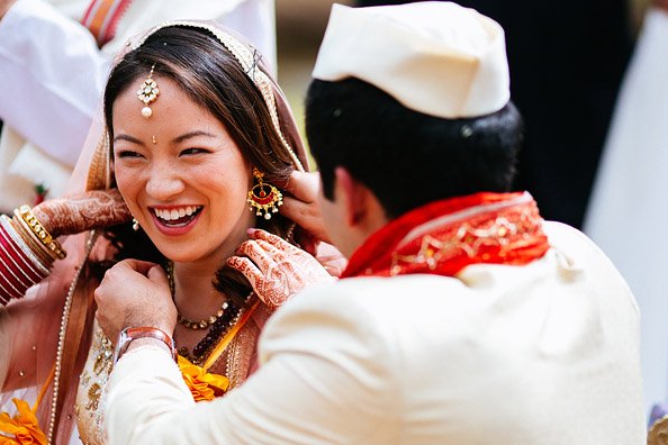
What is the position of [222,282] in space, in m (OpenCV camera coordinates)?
(-0.20, 0.11, 4.63)

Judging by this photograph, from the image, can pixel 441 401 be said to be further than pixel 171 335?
No

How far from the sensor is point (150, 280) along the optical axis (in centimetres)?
449

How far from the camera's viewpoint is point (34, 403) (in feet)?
16.6

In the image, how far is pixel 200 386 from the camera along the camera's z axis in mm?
4303

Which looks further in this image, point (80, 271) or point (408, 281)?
point (80, 271)

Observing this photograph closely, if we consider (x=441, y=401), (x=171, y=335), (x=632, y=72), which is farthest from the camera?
(x=632, y=72)

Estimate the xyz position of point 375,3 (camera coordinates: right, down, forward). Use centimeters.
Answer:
(15, -82, 948)

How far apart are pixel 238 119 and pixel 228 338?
396 millimetres

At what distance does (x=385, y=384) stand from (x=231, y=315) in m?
1.60

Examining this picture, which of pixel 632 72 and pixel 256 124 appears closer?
pixel 256 124

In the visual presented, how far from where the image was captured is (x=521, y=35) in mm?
8731

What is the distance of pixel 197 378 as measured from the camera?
14.2 feet

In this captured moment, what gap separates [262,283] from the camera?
4.35 meters

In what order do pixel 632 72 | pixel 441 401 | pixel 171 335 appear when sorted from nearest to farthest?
pixel 441 401 → pixel 171 335 → pixel 632 72

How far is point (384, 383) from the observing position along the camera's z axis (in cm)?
305

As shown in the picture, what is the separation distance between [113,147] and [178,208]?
27 centimetres

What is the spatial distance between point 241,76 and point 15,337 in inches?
30.1

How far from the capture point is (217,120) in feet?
14.6

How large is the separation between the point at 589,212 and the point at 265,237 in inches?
188

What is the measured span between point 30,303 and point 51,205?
0.29 metres

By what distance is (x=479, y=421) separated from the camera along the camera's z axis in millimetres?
3148

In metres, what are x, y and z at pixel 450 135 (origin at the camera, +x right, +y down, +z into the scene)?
(0.15, -0.11, 3.28)
